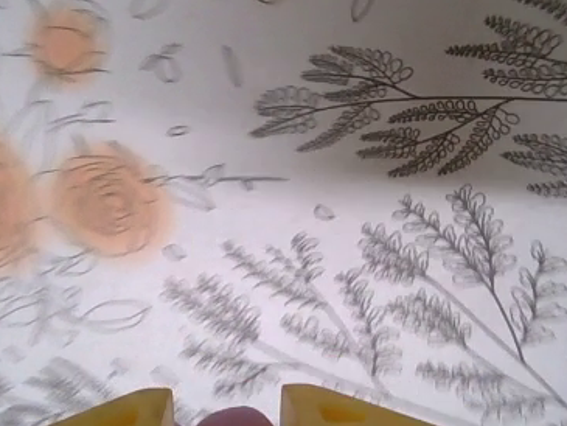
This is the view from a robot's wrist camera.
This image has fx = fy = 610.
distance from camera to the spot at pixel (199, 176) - 13.4cm
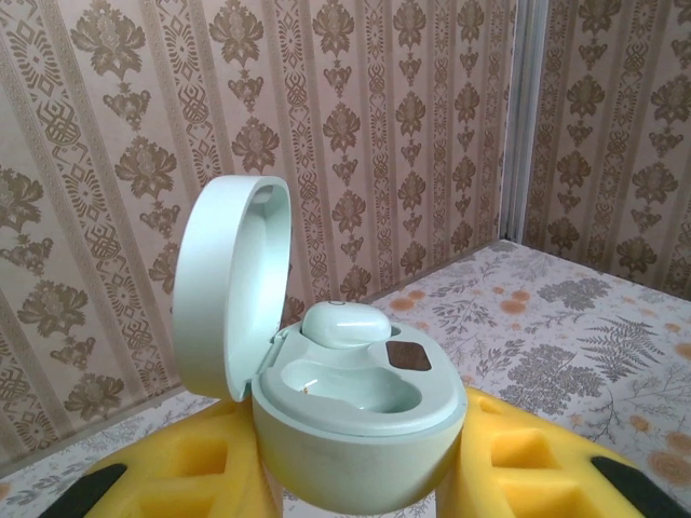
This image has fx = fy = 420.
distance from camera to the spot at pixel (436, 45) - 69.1cm
